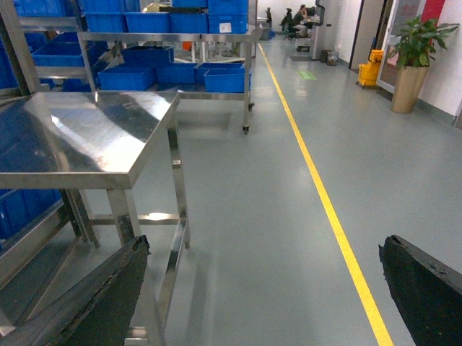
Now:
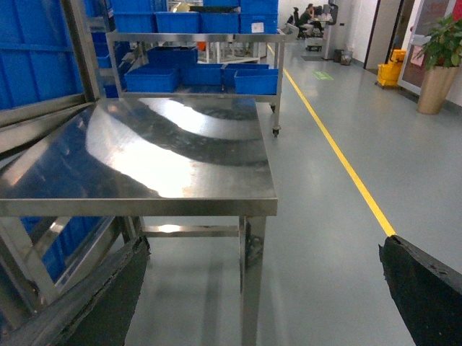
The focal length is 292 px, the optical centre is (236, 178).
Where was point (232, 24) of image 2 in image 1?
[201, 25]
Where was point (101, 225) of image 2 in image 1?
[47, 212]
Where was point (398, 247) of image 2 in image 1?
on the gripper
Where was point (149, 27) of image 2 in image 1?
[120, 26]
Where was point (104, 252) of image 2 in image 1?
[48, 237]
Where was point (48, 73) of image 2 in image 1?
out of view
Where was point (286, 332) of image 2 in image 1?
[214, 311]
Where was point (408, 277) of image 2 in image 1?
on the gripper
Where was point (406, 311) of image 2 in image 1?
on the gripper
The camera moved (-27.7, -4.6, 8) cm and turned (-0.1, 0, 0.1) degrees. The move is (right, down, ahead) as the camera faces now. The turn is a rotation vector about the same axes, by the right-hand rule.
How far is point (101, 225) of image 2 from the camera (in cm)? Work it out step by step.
Match in image 1: (47, 212)
Lens distortion: small
With the camera's turn undone = (47, 212) rotated by (0.1, 0, -0.1) degrees = (47, 212)
Disparity in x = 47 - 101 = -54 px
Pixels from centre = 47 - 236 = -189 px
Depth = (focal length * move right - pixels from centre * move ahead) / disparity = (292 * (-27.7) - (-189) * 8) / (-54) = (-8088.4 - (-1512)) / (-54) = -6576.4 / (-54) = 121.8 cm
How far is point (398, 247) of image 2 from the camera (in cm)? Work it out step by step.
Match in image 1: it moves with the camera, so can't triangulate
Depth by eye ~ 9.1 cm
